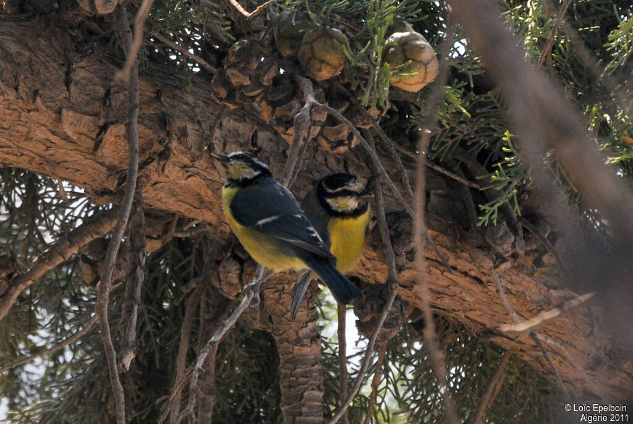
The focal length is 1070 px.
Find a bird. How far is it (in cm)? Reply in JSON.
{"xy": [276, 224], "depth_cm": 58.9}
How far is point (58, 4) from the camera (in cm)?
52.7
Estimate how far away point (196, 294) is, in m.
0.599
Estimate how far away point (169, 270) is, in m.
0.642
